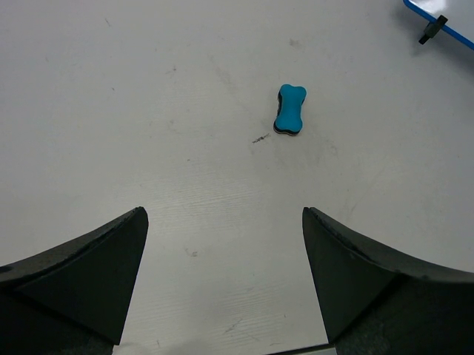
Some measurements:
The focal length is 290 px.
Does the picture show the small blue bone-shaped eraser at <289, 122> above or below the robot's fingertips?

above

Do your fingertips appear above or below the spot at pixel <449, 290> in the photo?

above

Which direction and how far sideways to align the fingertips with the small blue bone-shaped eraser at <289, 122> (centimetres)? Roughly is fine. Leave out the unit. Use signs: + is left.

-8

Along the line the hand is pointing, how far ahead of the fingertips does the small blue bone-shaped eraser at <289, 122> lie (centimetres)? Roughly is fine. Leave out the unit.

24

